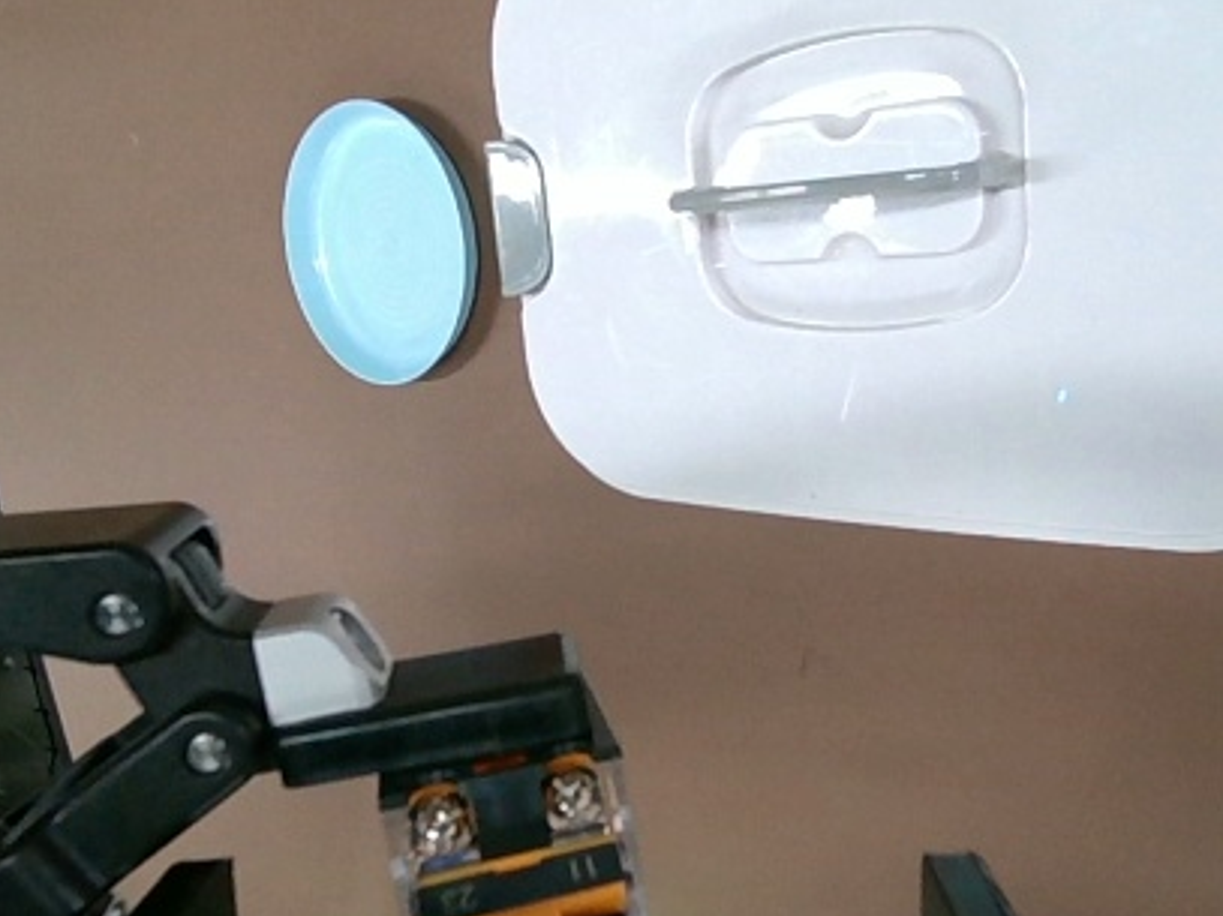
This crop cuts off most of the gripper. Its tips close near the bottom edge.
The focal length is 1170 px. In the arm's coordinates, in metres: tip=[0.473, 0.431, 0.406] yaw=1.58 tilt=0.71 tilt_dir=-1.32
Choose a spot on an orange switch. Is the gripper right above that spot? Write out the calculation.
Orange switch: at (515, 884)
Where the gripper would land: (1144, 475)
Offset right in the picture: about 0.013 m (as if seen from straight overhead; perspective puts the point's pixel left of the landing spot)
Offset up in the picture: about 0.019 m (as if seen from straight overhead; perspective puts the point's pixel below the landing spot)
Picture right, in the arm's axes = (cos(yaw), sin(yaw)) = (cos(1.58), sin(1.58)) = (-0.009, 1.000)
Picture up, in the arm's axes = (-sin(yaw), cos(yaw)) = (-1.000, -0.009)
Move = offset right * picture right + offset up * picture up = 0.013 * (-0.009, 1.000) + 0.019 * (-1.000, -0.009) = (-0.019, 0.013) m
New position = tip + move = (0.473, 0.431) + (-0.019, 0.013) = (0.454, 0.444) m
Length of the move = sqrt((-0.019)^2 + 0.013^2) = 0.023 m
Lined up (within 0.02 m)? 0.023 >= 0.02, so no
